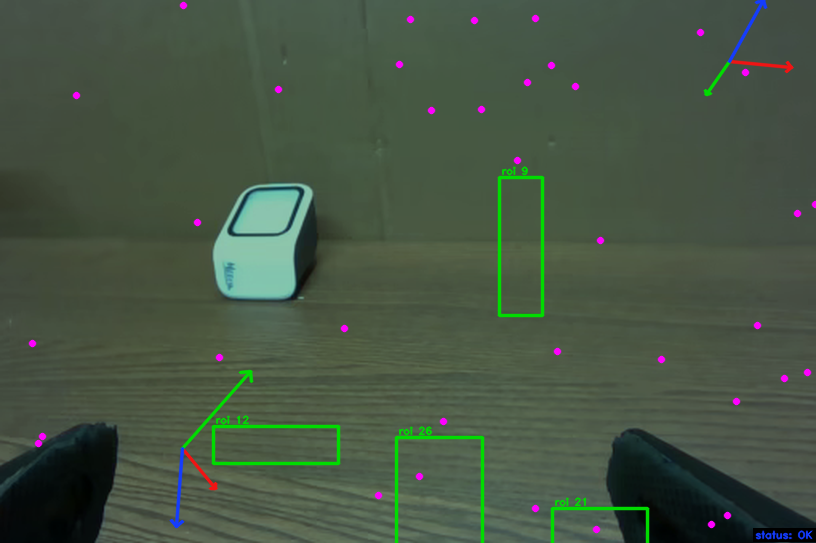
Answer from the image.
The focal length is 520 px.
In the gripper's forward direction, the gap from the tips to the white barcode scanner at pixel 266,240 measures 41.5 cm.
